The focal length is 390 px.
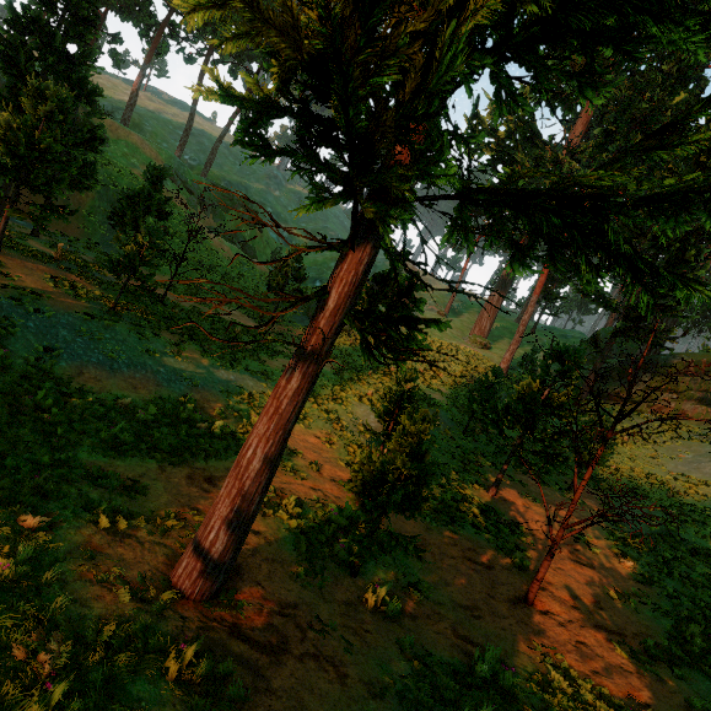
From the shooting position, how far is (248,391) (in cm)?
1561

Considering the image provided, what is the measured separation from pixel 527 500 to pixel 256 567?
12.0m

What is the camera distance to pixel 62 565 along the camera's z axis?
507 cm

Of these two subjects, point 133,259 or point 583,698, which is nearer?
point 583,698

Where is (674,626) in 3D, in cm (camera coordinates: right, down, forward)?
(783, 666, 992)

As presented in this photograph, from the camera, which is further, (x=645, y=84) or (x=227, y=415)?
(x=645, y=84)

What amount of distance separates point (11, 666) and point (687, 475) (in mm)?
27922

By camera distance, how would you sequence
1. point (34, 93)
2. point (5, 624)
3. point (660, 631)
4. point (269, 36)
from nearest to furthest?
point (269, 36), point (5, 624), point (660, 631), point (34, 93)

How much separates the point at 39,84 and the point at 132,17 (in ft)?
145

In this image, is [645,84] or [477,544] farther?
[645,84]

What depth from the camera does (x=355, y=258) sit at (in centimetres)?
556

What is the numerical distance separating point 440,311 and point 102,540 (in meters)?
47.5

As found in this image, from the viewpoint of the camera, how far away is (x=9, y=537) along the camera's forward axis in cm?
509

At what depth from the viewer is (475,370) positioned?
1278 inches

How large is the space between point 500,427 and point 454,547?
17.0 feet

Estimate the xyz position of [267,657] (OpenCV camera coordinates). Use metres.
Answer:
(-1.16, 3.94, 5.16)

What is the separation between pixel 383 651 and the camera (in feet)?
20.6

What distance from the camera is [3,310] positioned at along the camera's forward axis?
37.2 feet

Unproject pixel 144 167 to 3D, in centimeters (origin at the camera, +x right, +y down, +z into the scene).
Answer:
(-2150, -1911, 3922)

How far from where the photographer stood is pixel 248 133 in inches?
166

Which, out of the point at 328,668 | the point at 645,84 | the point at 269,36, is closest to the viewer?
the point at 269,36

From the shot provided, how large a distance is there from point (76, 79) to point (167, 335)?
15.0 meters

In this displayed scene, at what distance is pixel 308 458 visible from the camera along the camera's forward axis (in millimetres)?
12778
